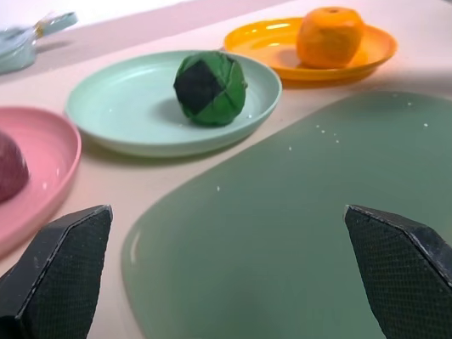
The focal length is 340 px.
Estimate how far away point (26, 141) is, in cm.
27.6
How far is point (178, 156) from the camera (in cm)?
25.8
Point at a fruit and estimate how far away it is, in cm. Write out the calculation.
Location: (330, 33)
Edge pixels: (298, 34), (360, 41)
Size in pixels = sqrt((360 - 298)^2 + (41 - 34)^2) = 62 px
True size ≈ 6.3 cm
Depth = focal length * true size / size in pixels = 340 * 6.3 / 62 = 34.5 cm
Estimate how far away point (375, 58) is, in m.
0.365
